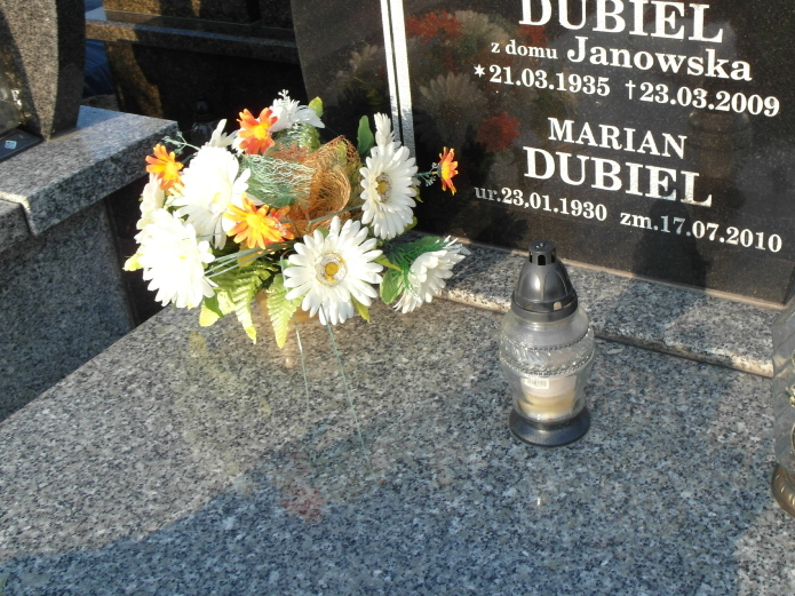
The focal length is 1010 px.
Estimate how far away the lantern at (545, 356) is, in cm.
112.0
